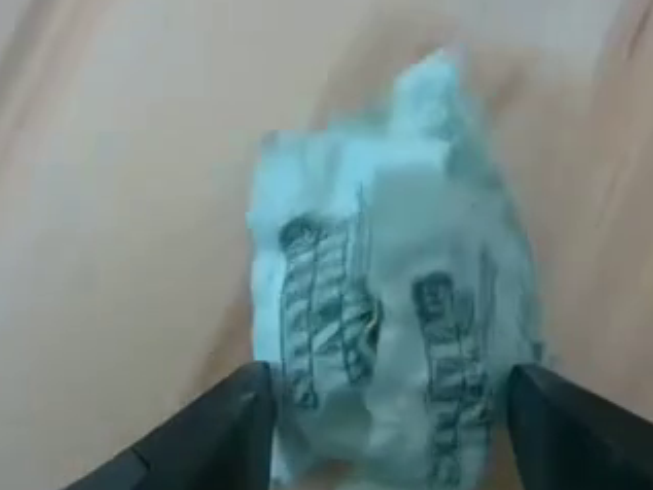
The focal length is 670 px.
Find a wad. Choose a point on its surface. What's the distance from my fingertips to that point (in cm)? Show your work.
Where the fingertips would meet: pixel (395, 392), depth ≈ 11.0 cm
Wad: pixel (285, 404), depth ≈ 10.3 cm
Forward = object depth - fingertip depth = 10.3 - 11.0 = -0.7 cm
Right of the fingertips ≈ -1.7 cm
Down from the fingertips ≈ 0.1 cm
Distance = √(forward² + right² + down²) = √((-0.7)² + (-1.7)² + 0.1²) = 1.8 cm
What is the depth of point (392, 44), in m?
0.119
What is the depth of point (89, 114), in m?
0.117
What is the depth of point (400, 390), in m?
0.099
